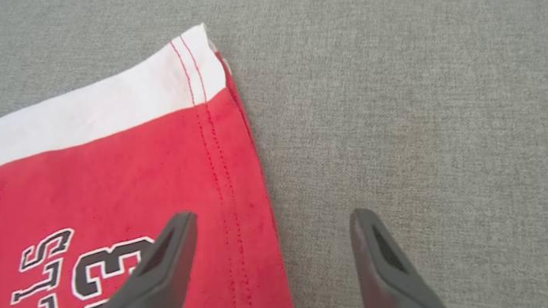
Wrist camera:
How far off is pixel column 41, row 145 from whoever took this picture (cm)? 18.9 cm
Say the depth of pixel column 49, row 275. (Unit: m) 0.150 m
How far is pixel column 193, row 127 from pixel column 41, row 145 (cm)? 7.7 cm
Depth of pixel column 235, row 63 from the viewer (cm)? 19.2 cm
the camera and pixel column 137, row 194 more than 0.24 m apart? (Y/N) N
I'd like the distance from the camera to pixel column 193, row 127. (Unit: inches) 7.0 in
